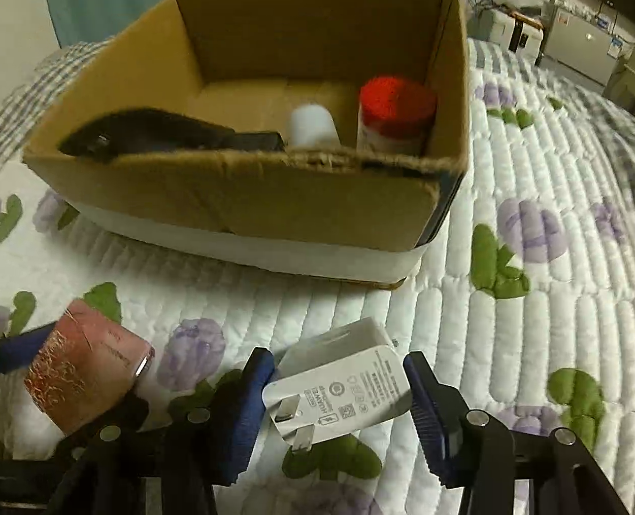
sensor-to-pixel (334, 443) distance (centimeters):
13.4
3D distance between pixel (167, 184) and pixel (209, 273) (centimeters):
9.8
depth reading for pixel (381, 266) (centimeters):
13.2
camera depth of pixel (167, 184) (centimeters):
10.0
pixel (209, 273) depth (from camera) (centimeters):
19.0
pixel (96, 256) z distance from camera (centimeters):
19.6
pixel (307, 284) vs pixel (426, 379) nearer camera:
pixel (426, 379)
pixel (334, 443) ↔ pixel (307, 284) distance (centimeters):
8.9
